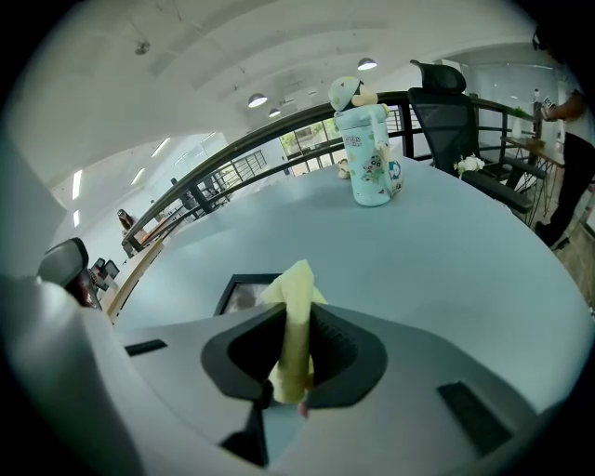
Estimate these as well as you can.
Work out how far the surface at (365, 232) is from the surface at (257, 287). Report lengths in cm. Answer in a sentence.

The 3D distance between the surface at (365, 232) and the surface at (257, 287) comes to 18.1 cm.

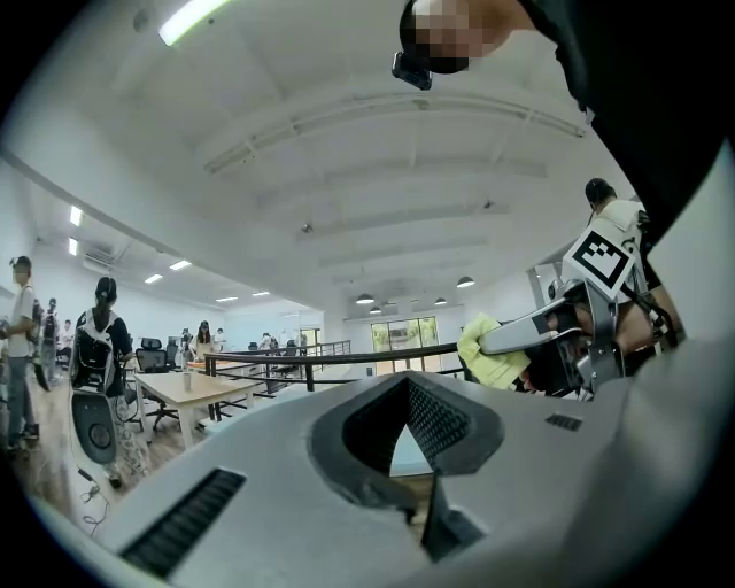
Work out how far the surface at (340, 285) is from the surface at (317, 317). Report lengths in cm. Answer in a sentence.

The 3D distance between the surface at (340, 285) and the surface at (317, 317) comes to 153.7 cm.

